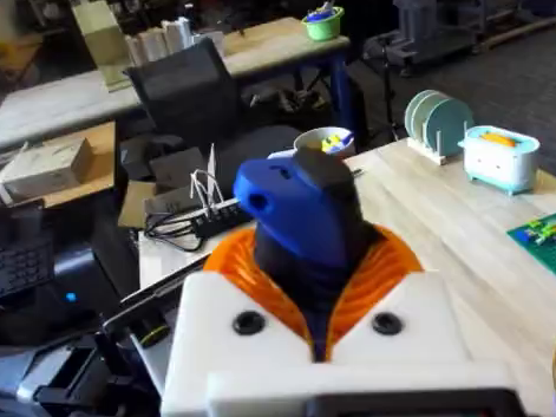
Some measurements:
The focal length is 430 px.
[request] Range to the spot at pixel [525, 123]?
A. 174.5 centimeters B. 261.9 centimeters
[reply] B
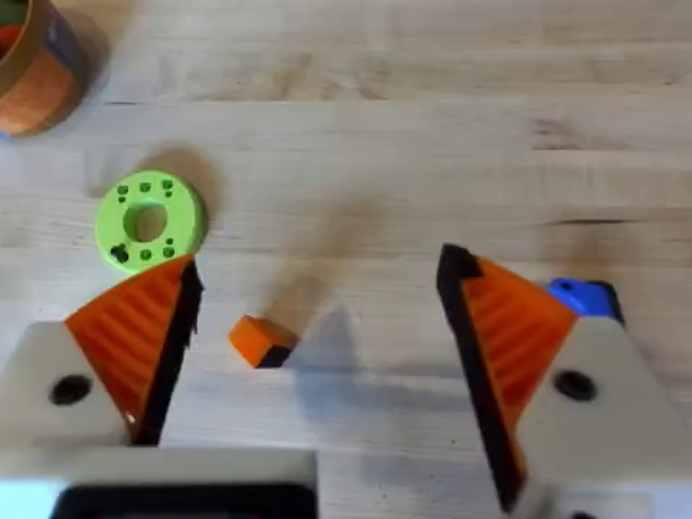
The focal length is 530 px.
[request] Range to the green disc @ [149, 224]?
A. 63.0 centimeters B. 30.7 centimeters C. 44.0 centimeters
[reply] C
